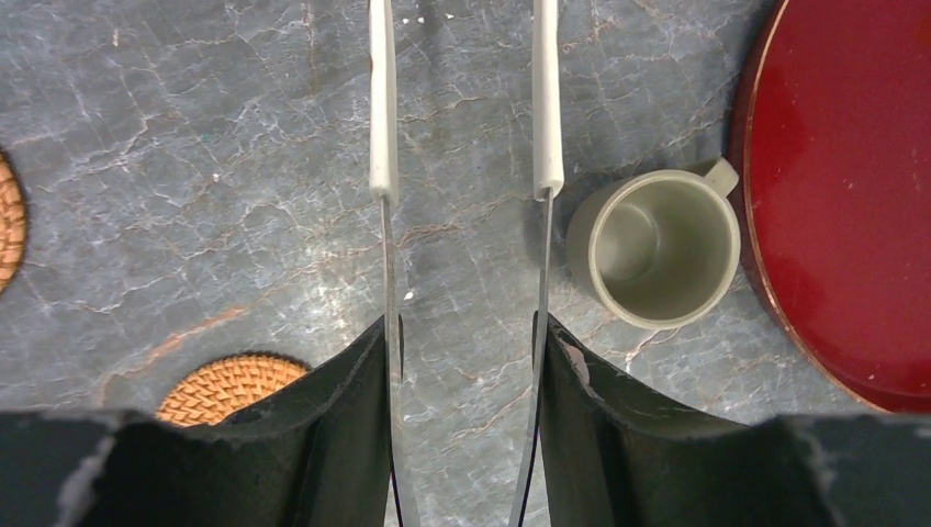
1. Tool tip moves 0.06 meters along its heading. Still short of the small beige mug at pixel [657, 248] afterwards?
Yes
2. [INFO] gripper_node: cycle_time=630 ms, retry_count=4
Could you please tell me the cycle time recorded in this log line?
630 ms
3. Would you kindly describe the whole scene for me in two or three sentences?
The view looks down past black gripper parts and two long, thin prongs with white upper sections onto a grey, veined surface. An empty beige mug sits to the right, next to a large, round, glossy red object that is partly out of view. Two tan, basket-like mats are partly visible on the left side.
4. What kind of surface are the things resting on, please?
They are on a grey, marble-like surface with pale and brownish veins.
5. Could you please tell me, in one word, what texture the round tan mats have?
Woven
